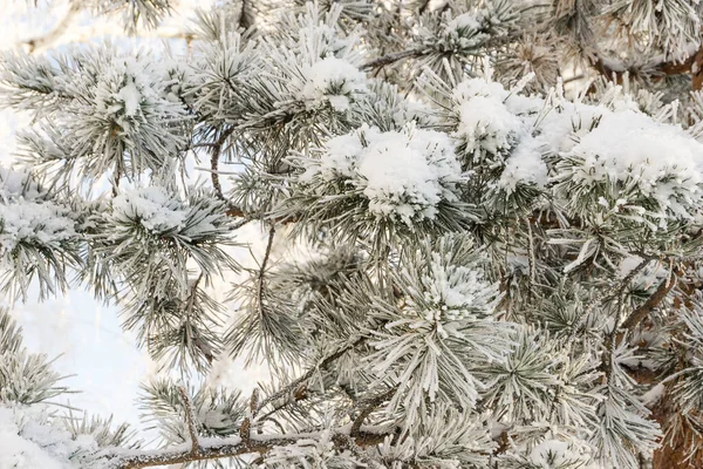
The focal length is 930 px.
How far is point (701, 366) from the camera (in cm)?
98.4
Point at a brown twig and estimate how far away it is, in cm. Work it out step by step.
Location: (190, 420)
Endpoints: (183, 387), (196, 454)
Span in the image = √((196 - 183)² + (454 - 387)²) = 68 px
Real span ≈ 6.5 cm
Distance = focal length × real span / span in the image = 930 × 6.5 / 68 = 88.9 cm
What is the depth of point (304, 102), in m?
0.887
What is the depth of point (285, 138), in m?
0.947
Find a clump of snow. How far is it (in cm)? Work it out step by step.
Location: (393, 170)
Endpoints: (313, 161), (462, 179)
Span in the image = √((462 - 313)² + (179 - 161)²) = 150 px
Real span ≈ 12.2 cm
Distance = focal length × real span / span in the image = 930 × 12.2 / 150 = 75.6 cm
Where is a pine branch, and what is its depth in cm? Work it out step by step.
Location: (306, 376)
Endpoints: (258, 410), (363, 338)
Span in the image = √((363 - 258)² + (410 - 338)²) = 127 px
Real span ≈ 13.3 cm
Distance = focal length × real span / span in the image = 930 × 13.3 / 127 = 97.4 cm
